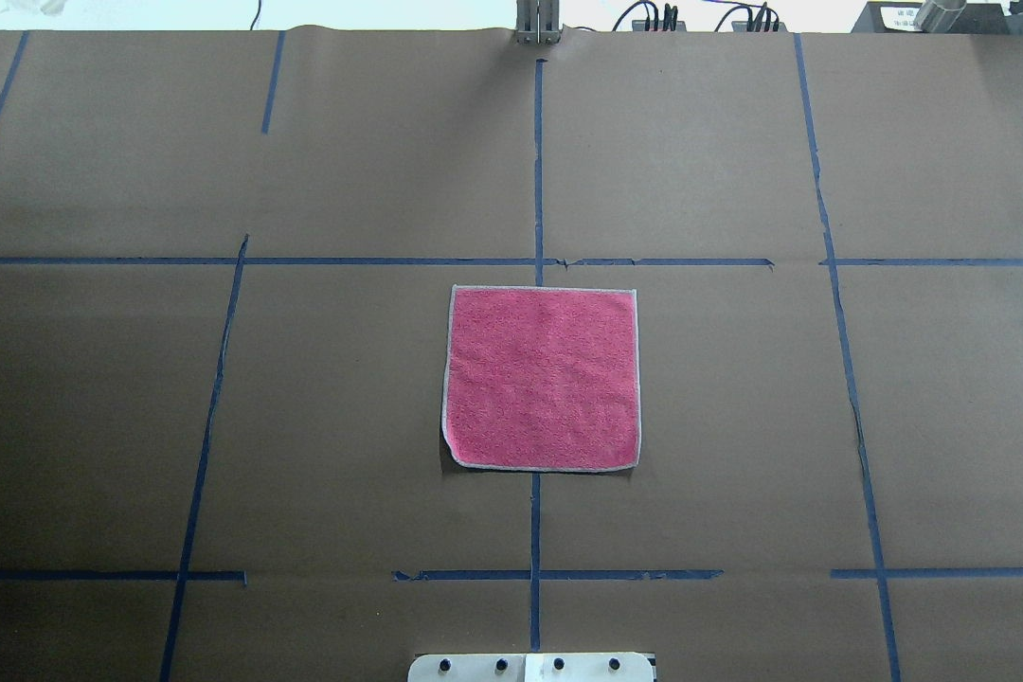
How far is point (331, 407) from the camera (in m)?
0.822
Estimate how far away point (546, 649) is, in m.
0.722
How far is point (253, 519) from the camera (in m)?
0.772
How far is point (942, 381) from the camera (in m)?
0.841
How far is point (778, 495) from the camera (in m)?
0.789
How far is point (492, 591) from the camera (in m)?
0.748
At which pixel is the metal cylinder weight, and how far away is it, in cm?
(934, 16), 107.7 cm
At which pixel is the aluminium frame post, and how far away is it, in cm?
(537, 20), 99.0 cm
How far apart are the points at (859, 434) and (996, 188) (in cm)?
43.5
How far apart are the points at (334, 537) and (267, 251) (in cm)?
39.5
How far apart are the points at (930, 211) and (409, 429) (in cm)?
77.4
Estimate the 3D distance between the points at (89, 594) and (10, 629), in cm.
8.7
